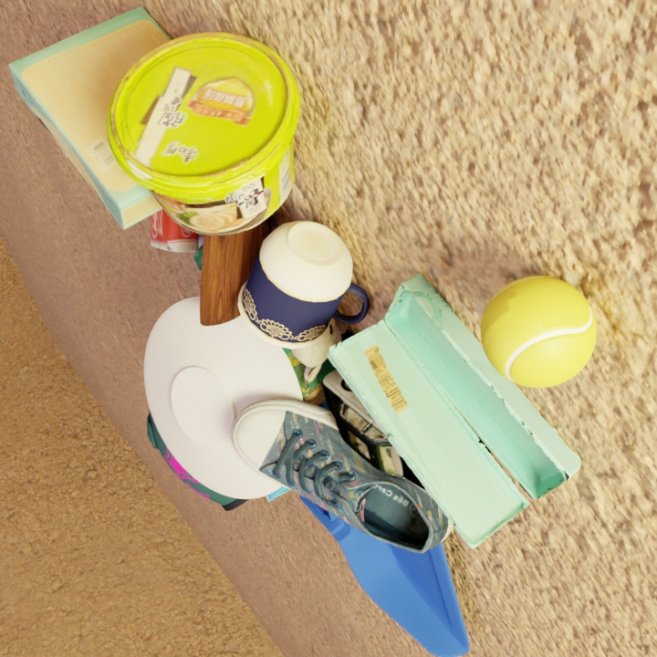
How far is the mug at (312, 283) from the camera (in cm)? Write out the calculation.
Edges: (239, 294), (368, 294)
True size ≈ 11.1 cm
Size in pixels = 368 - 239 = 129 px
Focal length ≈ 840 px
Depth = focal length × true size / size in pixels = 840 × 11.1 / 129 = 72.3 cm
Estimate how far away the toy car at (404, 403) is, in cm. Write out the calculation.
Edges: (350, 337), (466, 487)
True size ≈ 17.1 cm
Size in pixels = √((466 - 350)² + (487 - 337)²) = 190 px
Depth = focal length × true size / size in pixels = 840 × 17.1 / 190 = 75.6 cm
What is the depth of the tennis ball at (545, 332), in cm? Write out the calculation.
Edges: (480, 332), (597, 332)
True size ≈ 6.8 cm
Size in pixels = 597 - 480 = 117 px
Depth = focal length × true size / size in pixels = 840 × 6.8 / 117 = 48.8 cm
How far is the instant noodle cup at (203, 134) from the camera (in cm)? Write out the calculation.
Edges: (205, 32), (205, 235)
True size ≈ 15.9 cm
Size in pixels = 235 - 32 = 203 px
Depth = focal length × true size / size in pixels = 840 × 15.9 / 203 = 65.8 cm
